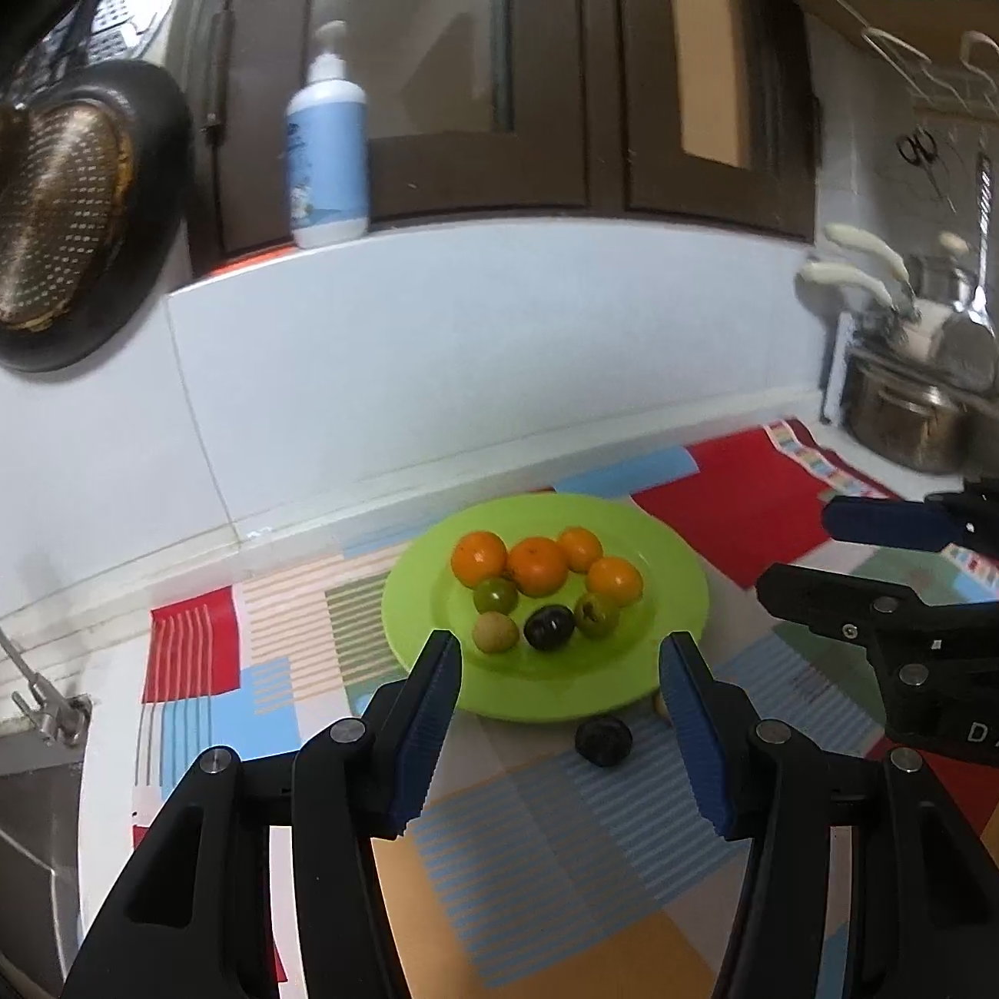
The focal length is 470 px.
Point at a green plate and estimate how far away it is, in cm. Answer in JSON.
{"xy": [589, 678], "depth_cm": 25.6}
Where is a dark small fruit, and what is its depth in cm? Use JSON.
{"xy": [602, 740], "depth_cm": 21.3}
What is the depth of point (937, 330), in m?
0.397
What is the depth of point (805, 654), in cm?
27.2
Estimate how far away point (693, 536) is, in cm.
38.3
